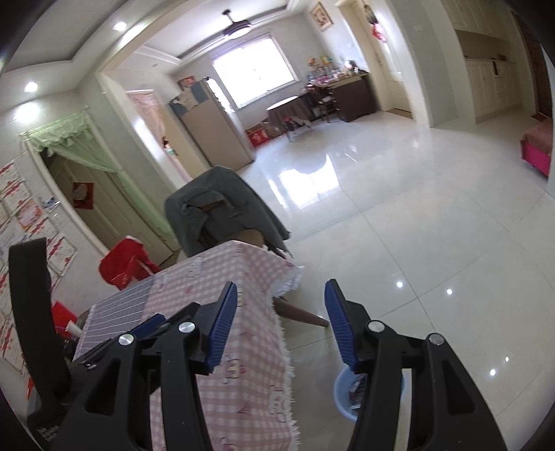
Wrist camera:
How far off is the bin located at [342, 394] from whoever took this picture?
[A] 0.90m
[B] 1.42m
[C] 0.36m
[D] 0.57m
[D] 0.57m
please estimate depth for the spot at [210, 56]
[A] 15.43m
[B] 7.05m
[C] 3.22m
[C] 3.22m
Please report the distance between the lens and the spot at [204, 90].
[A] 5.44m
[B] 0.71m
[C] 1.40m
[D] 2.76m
[D] 2.76m
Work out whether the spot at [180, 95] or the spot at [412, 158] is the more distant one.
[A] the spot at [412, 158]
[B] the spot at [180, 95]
[B] the spot at [180, 95]
